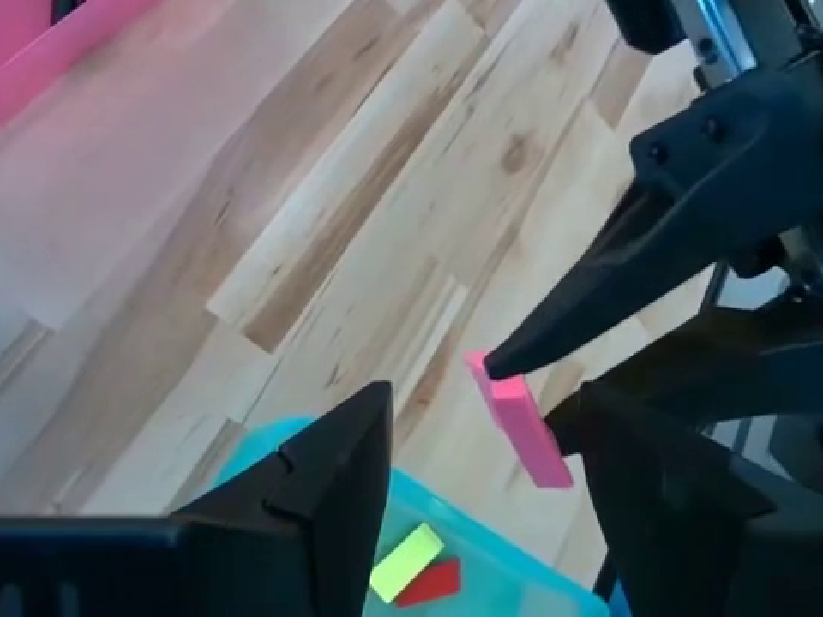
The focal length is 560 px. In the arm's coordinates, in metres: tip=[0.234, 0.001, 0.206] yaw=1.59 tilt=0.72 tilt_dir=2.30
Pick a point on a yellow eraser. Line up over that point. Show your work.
Yellow eraser: pixel (407, 561)
Spot straight below the gripper: (231, 383)
Gap right in the image ≈ 0.105 m
Gap up in the image ≈ -0.110 m
Image right, in the arm's axes = (cos(yaw), sin(yaw)) = (cos(1.59), sin(1.59)) = (-0.019, 1.000)
Image up, in the arm's axes = (-sin(yaw), cos(yaw)) = (-1.000, -0.019)
Move = gap right · image right + gap up · image up = 0.105 · (-0.019, 1.000) + (-0.110) · (-1.000, -0.019) = (0.108, 0.107) m
Goal = tip + move = (0.234, 0.001) + (0.108, 0.107) = (0.342, 0.108) m
Distance to move = √(0.108² + 0.107²) = 0.152 m
Lined up before moving (within 0.02 m)? 0.152 ≥ 0.02, so no
